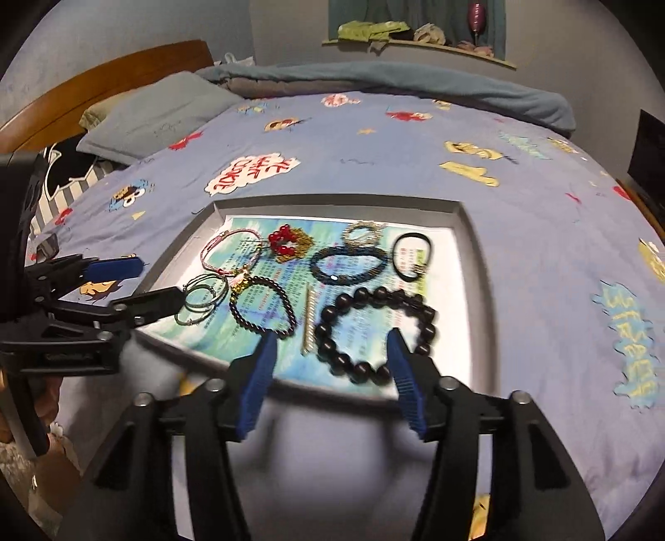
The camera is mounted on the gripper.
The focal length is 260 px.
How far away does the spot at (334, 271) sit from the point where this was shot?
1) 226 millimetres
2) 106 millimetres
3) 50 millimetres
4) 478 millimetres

1

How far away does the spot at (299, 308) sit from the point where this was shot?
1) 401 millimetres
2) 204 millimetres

2

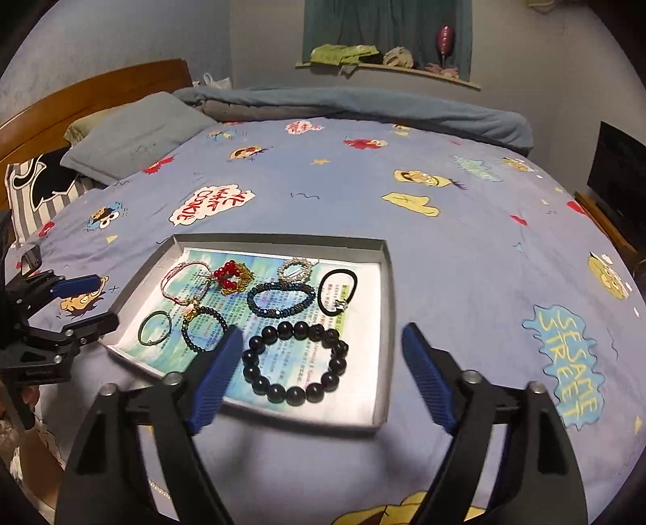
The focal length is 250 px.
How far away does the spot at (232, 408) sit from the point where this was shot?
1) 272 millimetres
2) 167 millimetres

2

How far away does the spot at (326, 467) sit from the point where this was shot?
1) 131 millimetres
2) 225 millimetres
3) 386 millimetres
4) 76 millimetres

1

